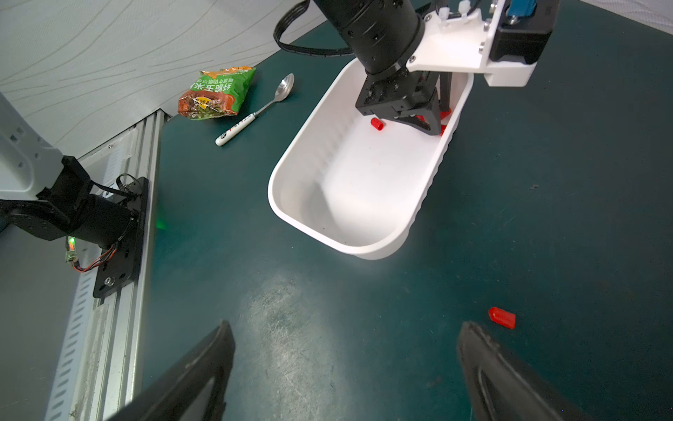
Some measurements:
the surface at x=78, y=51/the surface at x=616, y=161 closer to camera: the surface at x=616, y=161
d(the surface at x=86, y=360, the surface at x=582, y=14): 829 mm
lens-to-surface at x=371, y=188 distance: 307 mm
